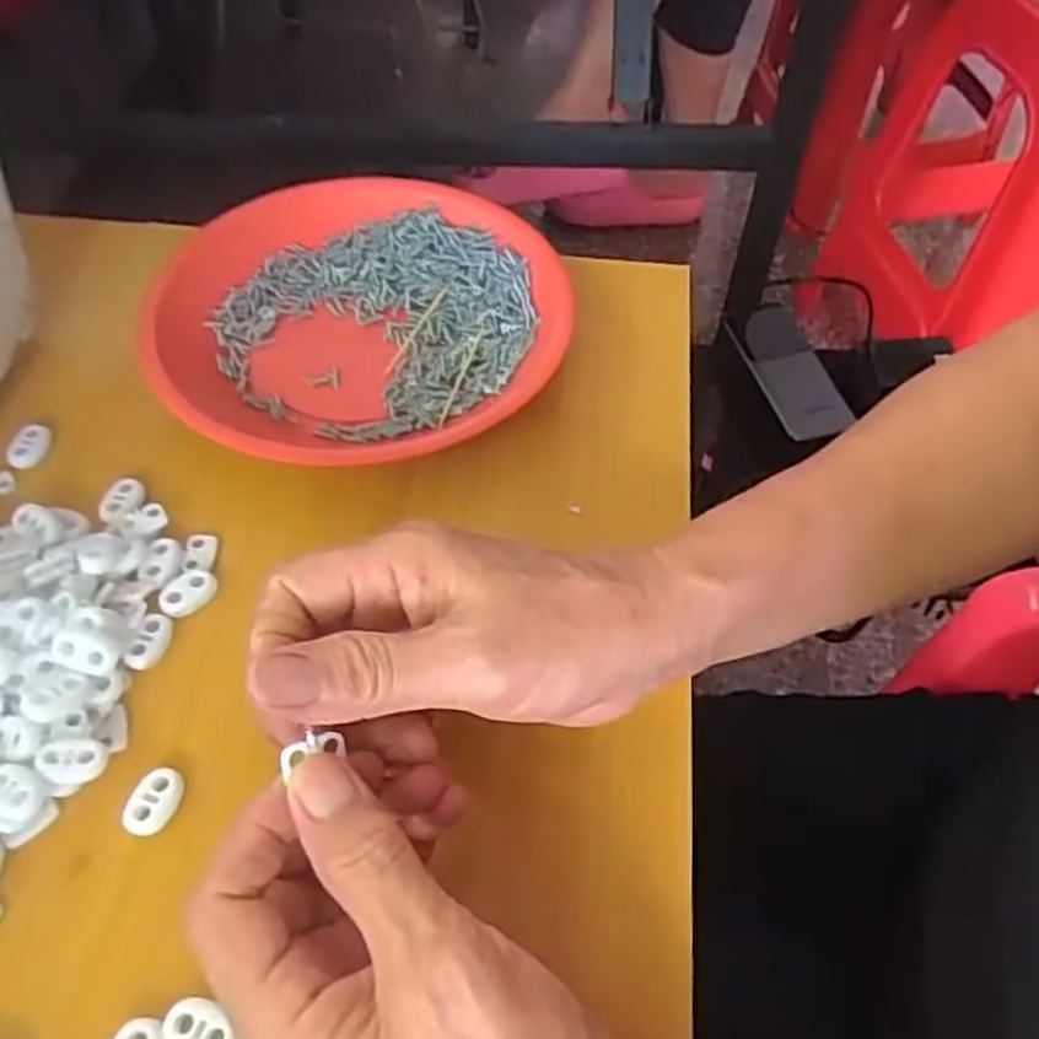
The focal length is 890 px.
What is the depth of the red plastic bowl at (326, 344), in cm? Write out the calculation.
Endpoints: (141, 321), (575, 321)
Physical size ~ 20.9 cm
Size in the image = 575 - 141 = 434 px
Depth = focal length * physical size / size in the image = 890 * 20.9 / 434 = 42.9 cm
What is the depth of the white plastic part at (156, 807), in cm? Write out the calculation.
Endpoints: (174, 769), (132, 835)
Physical size ~ 2.6 cm
Size in the image = sqrt((174 - 132)**2 + (835 - 769)**2) = 78 px
Depth = focal length * physical size / size in the image = 890 * 2.6 / 78 = 29.7 cm
